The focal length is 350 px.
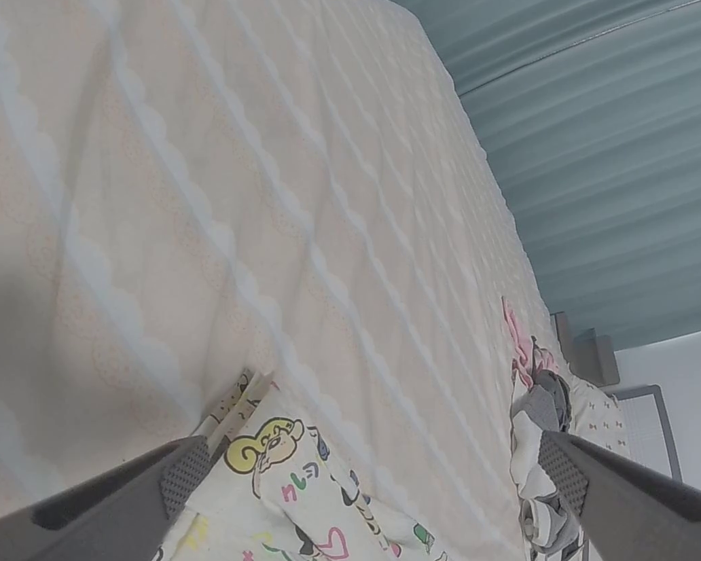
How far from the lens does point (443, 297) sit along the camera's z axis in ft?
1.548

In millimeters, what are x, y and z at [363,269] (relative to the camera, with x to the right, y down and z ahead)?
(12, -10, 332)

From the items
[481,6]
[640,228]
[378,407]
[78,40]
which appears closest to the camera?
[78,40]

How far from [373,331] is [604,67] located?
4.564 ft

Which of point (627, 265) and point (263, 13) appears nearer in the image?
point (263, 13)

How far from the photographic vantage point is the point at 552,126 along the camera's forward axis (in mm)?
1190

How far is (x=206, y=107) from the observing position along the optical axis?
0.226 m

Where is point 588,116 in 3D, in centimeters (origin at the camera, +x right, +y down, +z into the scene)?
(92.1, -63.6, 110.8)

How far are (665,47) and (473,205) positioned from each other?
42.49 inches

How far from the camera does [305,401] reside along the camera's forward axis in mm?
233

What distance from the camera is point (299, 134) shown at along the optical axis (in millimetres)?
305

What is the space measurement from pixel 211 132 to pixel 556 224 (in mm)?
1616

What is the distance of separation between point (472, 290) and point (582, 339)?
69.20 inches

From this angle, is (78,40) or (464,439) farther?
(464,439)

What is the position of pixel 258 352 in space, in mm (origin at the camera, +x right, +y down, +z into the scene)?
(-57, 45, 214)

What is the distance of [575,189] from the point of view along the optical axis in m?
1.314

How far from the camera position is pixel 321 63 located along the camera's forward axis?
0.377 metres

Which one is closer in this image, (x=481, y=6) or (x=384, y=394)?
(x=384, y=394)

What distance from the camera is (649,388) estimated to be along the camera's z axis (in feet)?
4.708

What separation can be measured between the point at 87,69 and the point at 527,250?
1.758 metres

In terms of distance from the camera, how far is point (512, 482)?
0.529m

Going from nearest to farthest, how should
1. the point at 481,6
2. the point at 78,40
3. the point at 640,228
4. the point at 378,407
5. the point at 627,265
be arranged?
the point at 78,40, the point at 378,407, the point at 481,6, the point at 640,228, the point at 627,265

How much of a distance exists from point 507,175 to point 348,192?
4.243 ft
